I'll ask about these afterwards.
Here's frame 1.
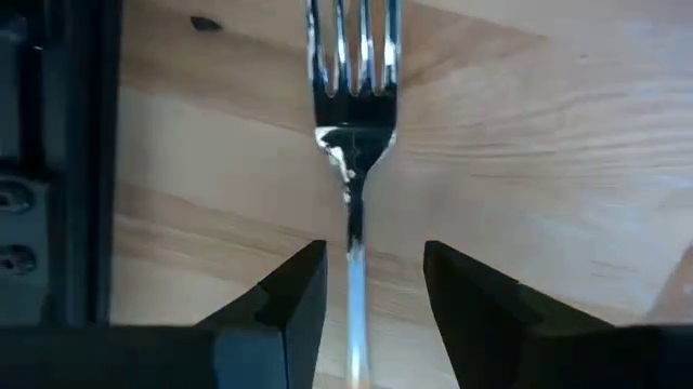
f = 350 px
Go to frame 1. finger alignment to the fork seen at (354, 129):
0.9 centimeters to the left / 3.9 centimeters up.
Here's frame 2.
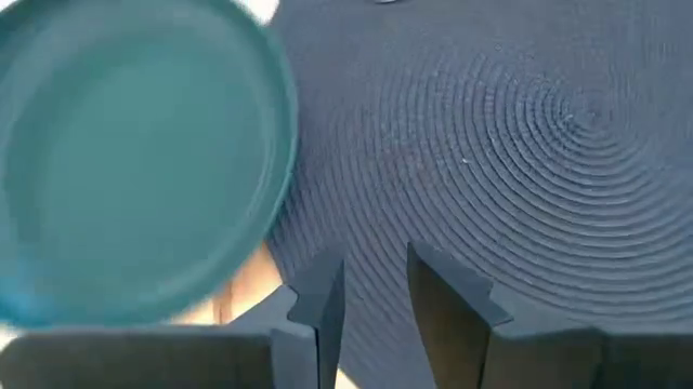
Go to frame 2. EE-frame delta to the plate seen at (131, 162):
13.6 centimeters to the left / 0.6 centimeters up / 9.7 centimeters forward.
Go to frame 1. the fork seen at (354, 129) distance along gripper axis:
0.9 centimeters.
